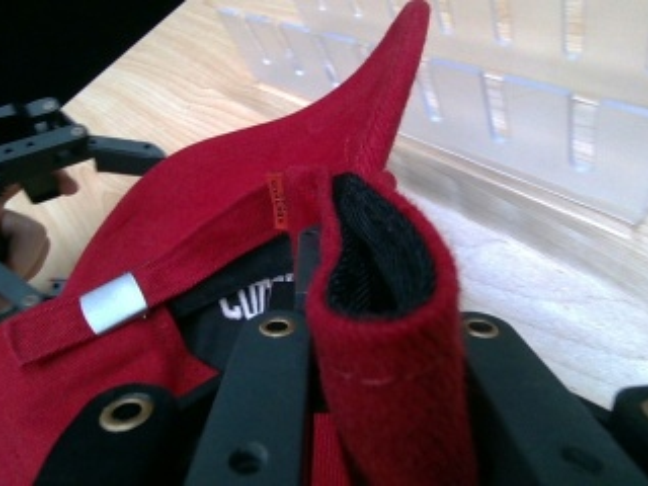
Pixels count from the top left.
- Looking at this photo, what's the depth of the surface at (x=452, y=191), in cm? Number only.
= 24.4
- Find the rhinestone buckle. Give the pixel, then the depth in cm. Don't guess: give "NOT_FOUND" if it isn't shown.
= NOT_FOUND
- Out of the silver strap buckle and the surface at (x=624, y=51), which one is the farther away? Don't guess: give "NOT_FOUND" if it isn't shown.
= surface at (x=624, y=51)
